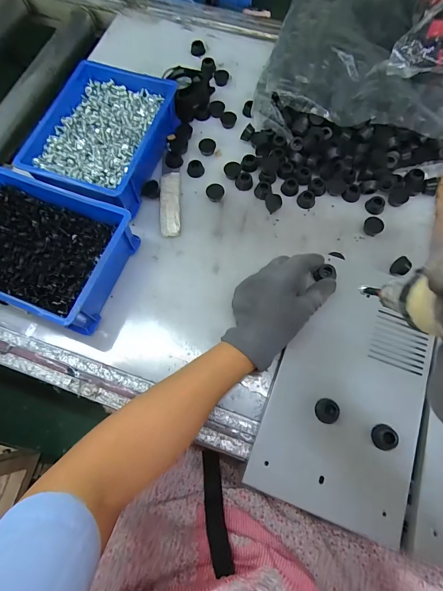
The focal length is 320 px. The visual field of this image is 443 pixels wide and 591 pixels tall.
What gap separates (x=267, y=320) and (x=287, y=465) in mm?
149

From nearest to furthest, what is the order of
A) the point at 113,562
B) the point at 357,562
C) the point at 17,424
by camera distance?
1. the point at 113,562
2. the point at 357,562
3. the point at 17,424

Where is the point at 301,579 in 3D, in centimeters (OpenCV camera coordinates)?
(8.7, 30.9, 34.4)

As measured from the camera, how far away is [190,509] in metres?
0.41

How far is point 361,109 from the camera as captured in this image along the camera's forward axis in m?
0.44

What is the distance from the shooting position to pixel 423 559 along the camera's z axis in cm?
29.4

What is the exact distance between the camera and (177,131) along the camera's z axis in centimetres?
47.2

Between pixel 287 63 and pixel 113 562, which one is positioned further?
pixel 287 63

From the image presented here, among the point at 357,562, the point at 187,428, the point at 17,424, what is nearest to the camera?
the point at 187,428

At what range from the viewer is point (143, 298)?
40.2cm

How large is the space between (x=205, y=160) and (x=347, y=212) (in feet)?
0.71

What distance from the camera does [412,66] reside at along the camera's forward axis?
16.52 inches

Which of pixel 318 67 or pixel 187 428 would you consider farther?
pixel 318 67

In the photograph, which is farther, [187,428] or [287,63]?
[287,63]

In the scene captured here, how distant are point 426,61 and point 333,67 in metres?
0.12

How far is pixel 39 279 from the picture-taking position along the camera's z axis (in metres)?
0.38

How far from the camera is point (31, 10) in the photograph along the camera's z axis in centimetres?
64.7

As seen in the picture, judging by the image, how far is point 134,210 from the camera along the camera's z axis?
16.95 inches

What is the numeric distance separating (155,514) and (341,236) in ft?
1.41

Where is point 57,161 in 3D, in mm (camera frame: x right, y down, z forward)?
(-214, -174, 412)

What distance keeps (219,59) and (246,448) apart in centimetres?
58.9

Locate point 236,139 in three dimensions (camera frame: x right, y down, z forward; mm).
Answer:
(23, -233, 476)

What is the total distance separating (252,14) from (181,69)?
0.19m
